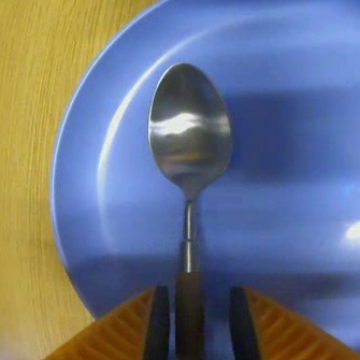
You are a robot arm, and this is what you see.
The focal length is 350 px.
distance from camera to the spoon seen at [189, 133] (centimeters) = 14.7
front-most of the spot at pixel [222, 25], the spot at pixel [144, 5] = spot at pixel [222, 25]
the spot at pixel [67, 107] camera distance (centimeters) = 15.4
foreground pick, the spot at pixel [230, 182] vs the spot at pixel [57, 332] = spot at pixel [230, 182]
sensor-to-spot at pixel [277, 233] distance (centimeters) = 14.3
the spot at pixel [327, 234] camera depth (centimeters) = 13.5
